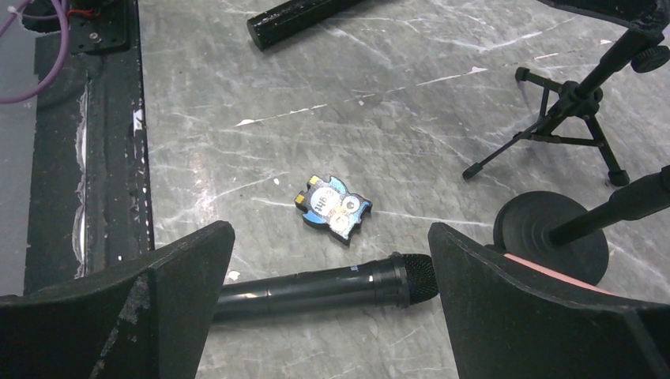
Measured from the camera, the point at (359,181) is 37.7 cm away.
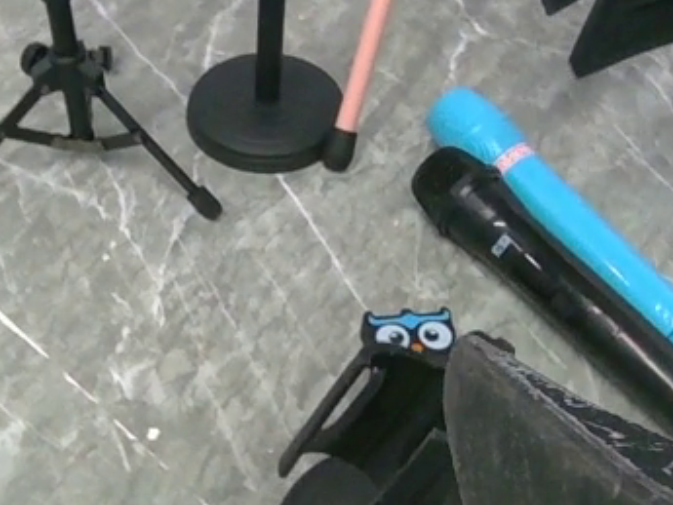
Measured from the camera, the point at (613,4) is 41.1 cm away.
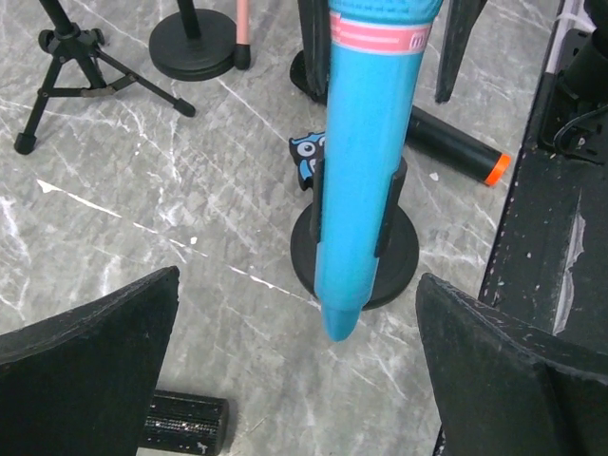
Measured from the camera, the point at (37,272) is 36.8 cm away.
